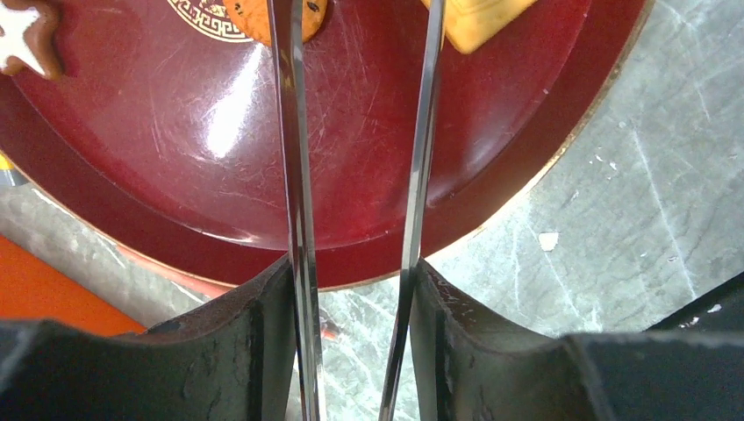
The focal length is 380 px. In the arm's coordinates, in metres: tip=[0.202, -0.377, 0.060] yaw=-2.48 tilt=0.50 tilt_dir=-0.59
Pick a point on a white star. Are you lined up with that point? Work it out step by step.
White star: pixel (29, 17)
Going straight down, the gripper lands at: (373, 214)
Offset right in the picture ≈ -0.154 m
Offset up in the picture ≈ 0.087 m
Picture right, in the arm's axes = (cos(yaw), sin(yaw)) = (cos(-2.48), sin(-2.48)) = (-0.789, -0.614)
Picture up, in the arm's axes = (-sin(yaw), cos(yaw)) = (0.614, -0.789)
Move = offset right × picture right + offset up × picture up = -0.154 × (-0.789, -0.614) + 0.087 × (0.614, -0.789) = (0.175, 0.026) m
Target = tip + move = (0.202, -0.377) + (0.175, 0.026) = (0.377, -0.351) m
Length of the move = √(0.175² + 0.026²) = 0.177 m
Lined up (within 0.02 m)? 0.177 ≥ 0.02, so no
